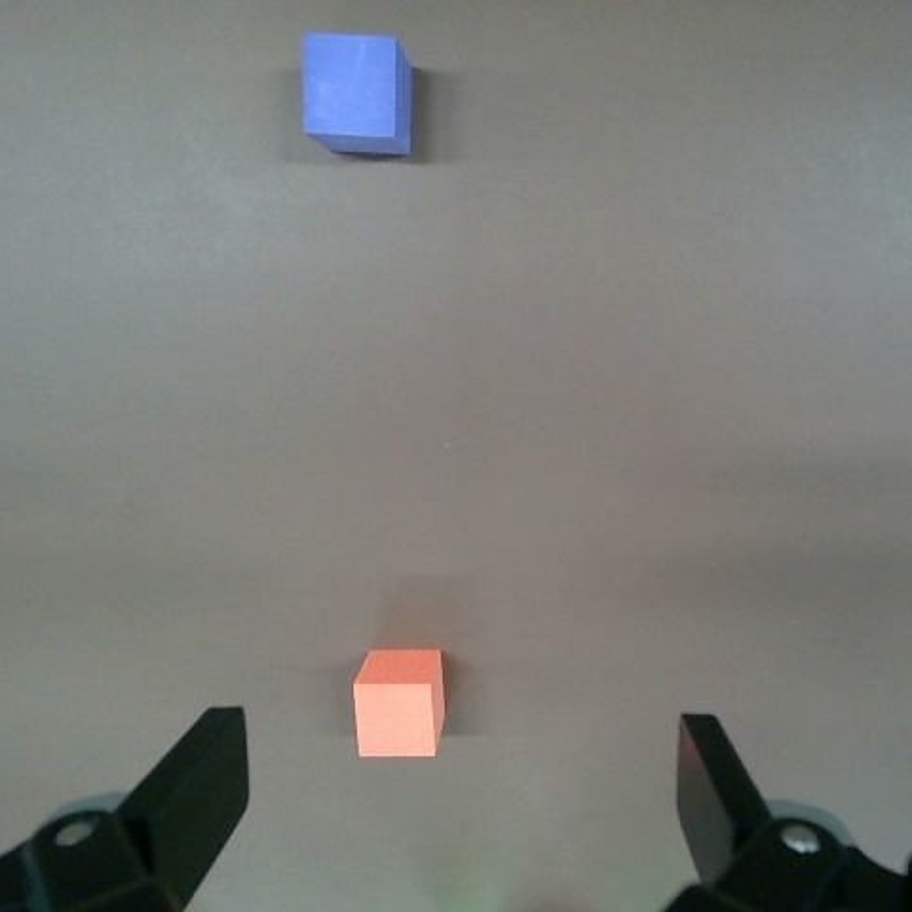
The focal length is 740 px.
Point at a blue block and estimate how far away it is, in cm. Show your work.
Location: (354, 75)
Edges: (304, 94), (411, 94)
Size in pixels = 411 - 304 = 107 px
Actual size ≈ 7.0 cm
Depth = focal length × actual size / size in pixels = 740 × 7.0 / 107 = 48.4 cm
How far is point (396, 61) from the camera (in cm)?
46.6
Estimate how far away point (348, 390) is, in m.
0.571
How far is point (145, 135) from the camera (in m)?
0.532
